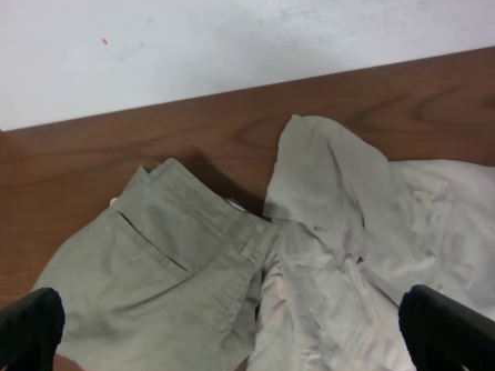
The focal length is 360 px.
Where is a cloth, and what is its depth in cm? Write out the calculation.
Pixel: (154, 277)
Opposite edges: (79, 231), (252, 348)
Apparent size = √((252 − 79)² + (348 − 231)²) = 209 px
Real size ≈ 26.2 cm
Depth = focal length × real size / apparent size = 360 × 26.2 / 209 = 45.1 cm
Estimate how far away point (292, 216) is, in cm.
54.6
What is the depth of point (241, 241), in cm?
43.8
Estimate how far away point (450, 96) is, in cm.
56.5
